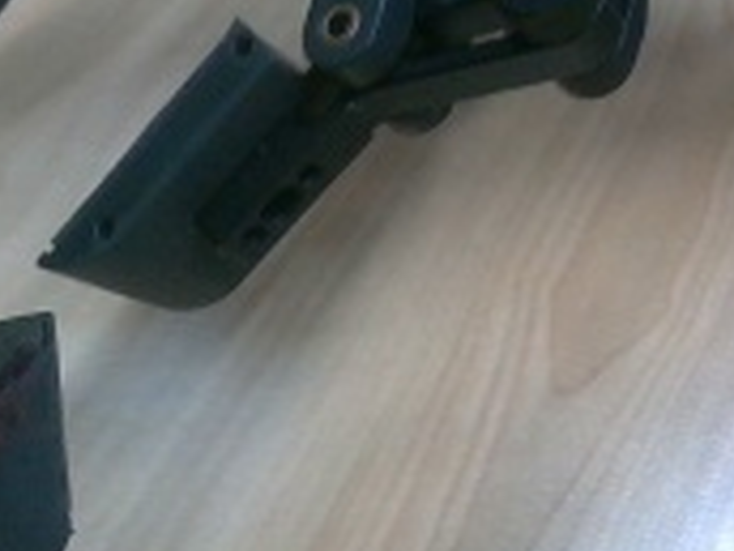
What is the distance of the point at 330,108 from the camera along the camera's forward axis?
111mm

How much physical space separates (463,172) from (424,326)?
4.4 cm

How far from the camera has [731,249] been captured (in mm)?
207

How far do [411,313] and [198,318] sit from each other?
0.043m

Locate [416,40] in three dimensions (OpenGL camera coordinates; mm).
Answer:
(5, 27, -108)

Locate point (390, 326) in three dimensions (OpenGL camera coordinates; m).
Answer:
(0.005, -0.011, -0.188)

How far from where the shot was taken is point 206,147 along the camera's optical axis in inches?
4.30

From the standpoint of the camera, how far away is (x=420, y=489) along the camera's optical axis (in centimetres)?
16.8

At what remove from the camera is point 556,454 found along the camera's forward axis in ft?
0.572

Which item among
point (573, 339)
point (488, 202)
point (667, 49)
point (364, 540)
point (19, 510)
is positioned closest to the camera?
point (19, 510)

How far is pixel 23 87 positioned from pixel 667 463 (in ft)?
0.546

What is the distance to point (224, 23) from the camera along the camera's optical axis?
0.240m

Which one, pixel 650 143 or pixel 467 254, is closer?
pixel 467 254

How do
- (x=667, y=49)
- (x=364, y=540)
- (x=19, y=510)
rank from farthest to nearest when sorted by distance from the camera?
(x=667, y=49) > (x=364, y=540) > (x=19, y=510)

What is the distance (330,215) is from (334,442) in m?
0.055

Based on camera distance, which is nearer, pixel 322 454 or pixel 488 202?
pixel 322 454

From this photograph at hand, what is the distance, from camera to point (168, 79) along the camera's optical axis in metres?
0.226

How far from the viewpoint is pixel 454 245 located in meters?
0.202

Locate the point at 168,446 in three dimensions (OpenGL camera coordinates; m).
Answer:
(-0.037, -0.032, -0.170)

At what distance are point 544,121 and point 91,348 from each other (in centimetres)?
11.8

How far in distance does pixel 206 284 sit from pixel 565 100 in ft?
0.444

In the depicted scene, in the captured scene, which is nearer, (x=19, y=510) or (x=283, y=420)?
(x=19, y=510)

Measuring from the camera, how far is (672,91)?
0.235 metres
